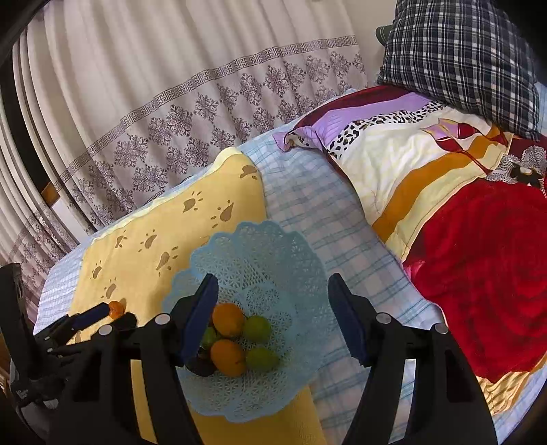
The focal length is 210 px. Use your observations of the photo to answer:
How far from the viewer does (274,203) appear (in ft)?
1.188

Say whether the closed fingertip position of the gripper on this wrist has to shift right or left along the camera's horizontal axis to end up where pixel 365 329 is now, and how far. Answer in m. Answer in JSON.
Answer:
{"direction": "right", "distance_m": 0.034}

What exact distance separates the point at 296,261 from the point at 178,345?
0.161 metres

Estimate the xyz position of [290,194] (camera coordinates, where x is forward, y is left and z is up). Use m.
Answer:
(0.366, -0.033, 0.052)

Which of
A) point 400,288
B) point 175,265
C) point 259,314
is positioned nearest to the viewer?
point 400,288

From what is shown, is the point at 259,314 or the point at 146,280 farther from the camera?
the point at 146,280

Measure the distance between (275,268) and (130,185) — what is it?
895 millimetres

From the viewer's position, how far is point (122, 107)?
56.9 cm

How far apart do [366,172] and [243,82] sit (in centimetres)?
70.0

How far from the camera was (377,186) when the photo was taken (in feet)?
0.767

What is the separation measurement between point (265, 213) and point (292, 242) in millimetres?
140

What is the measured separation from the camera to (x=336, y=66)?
0.739 meters

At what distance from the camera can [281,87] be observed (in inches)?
27.64

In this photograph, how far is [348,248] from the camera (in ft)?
0.804

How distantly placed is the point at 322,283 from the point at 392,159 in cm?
18.3

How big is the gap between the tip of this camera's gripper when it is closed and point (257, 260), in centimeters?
12.7

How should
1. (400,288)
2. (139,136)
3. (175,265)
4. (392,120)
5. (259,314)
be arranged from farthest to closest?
(139,136) → (175,265) → (392,120) → (259,314) → (400,288)

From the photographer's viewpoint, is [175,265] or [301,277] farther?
[175,265]

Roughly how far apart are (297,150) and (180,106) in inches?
21.67

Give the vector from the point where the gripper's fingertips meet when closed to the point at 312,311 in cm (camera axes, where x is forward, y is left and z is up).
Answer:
(5.3, -3.8, -4.5)

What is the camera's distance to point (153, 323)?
0.225ft

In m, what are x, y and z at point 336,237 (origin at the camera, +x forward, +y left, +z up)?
(0.266, -0.085, -0.017)

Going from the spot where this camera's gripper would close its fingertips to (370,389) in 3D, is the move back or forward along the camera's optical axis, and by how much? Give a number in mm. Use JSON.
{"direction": "back", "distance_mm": 89}

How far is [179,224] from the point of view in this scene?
17.12 inches

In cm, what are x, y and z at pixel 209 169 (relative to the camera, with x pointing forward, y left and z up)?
(53.6, 16.7, 14.6)

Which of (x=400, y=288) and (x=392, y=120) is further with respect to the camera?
(x=392, y=120)

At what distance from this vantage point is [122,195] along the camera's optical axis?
767mm
